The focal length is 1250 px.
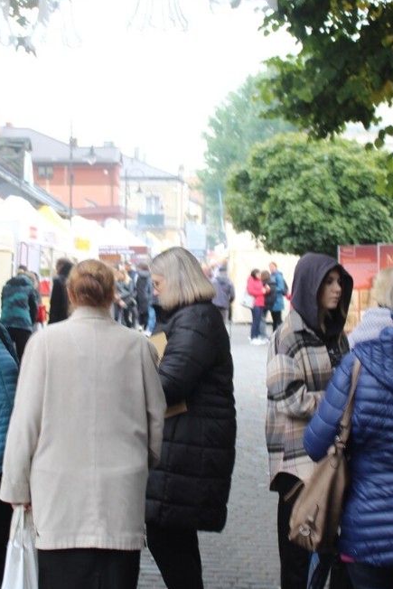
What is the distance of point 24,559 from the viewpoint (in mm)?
5236

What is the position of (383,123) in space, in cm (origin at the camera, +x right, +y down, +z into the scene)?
(207, -190, 1391)

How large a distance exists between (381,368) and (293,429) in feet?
5.05

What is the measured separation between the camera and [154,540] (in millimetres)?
5817

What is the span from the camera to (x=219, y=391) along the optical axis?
575 cm

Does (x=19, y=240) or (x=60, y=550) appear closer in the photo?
(x=60, y=550)

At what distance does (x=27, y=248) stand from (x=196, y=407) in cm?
2478

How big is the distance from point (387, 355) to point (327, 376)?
60.1 inches

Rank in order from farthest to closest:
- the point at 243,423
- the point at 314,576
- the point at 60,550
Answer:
the point at 243,423 → the point at 314,576 → the point at 60,550

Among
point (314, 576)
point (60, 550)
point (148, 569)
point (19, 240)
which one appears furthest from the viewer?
point (19, 240)

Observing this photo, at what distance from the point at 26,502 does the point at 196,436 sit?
34.0 inches

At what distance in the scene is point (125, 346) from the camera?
5237mm

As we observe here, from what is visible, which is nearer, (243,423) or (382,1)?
(382,1)

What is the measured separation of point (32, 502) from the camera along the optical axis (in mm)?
5198

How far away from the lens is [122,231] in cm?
4955

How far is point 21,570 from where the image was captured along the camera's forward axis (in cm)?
521

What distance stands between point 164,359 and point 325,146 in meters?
36.1

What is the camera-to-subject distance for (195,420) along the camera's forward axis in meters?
5.68

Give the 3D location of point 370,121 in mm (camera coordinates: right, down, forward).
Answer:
(1691, -1679, 12169)

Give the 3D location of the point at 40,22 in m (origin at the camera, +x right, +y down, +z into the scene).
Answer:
(-1.25, -2.18, 9.95)

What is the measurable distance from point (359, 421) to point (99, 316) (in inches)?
56.4

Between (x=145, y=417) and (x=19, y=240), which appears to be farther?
(x=19, y=240)

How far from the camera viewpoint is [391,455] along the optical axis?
4239 millimetres
